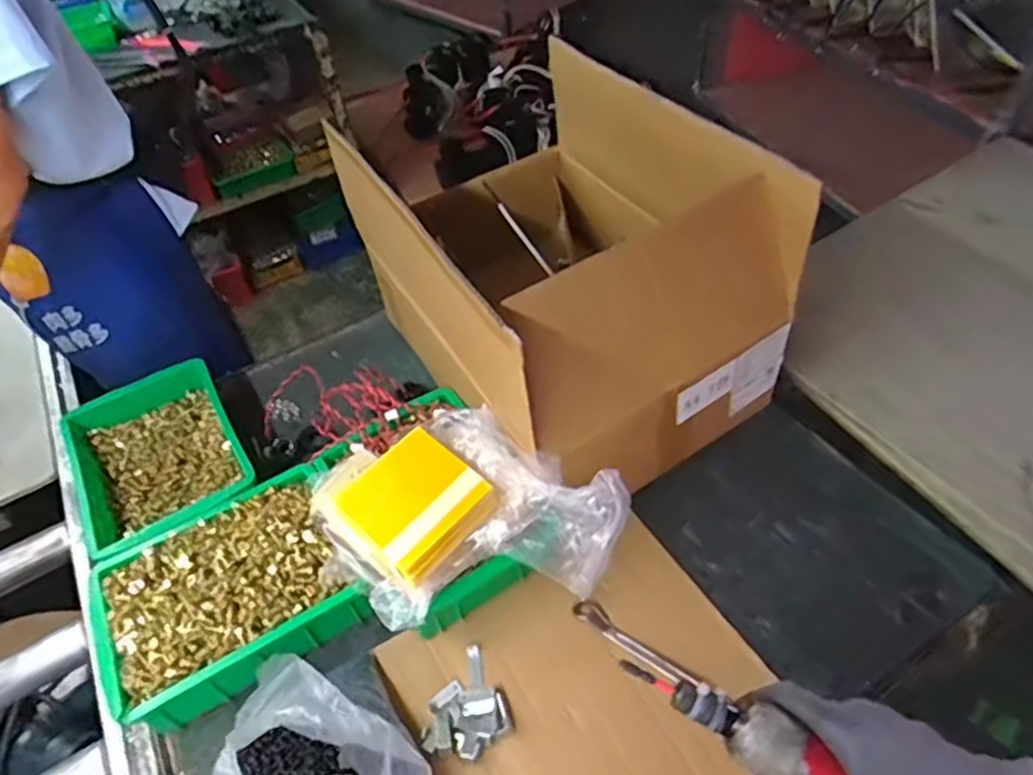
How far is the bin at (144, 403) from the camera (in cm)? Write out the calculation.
Edges: (82, 525), (244, 448)
Physical span ≈ 21.5 cm
Span in the image = sqrt((244 - 82)^2 + (525 - 448)^2) = 179 px
Focal length ≈ 680 px
Depth = focal length * physical span / span in the image = 680 * 21.5 / 179 = 81.7 cm
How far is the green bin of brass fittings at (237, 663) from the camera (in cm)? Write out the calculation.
Edges: (115, 719), (364, 596)
Physical span ≈ 28.0 cm
Span in the image = sqrt((364 - 115)^2 + (719 - 596)^2) = 278 px
Depth = focal length * physical span / span in the image = 680 * 28.0 / 278 = 68.5 cm
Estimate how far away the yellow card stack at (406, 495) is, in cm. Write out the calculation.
Edges: (369, 547), (461, 458)
Physical span ≈ 12.2 cm
Span in the image = sqrt((461 - 369)^2 + (547 - 458)^2) = 128 px
Depth = focal length * physical span / span in the image = 680 * 12.2 / 128 = 64.8 cm
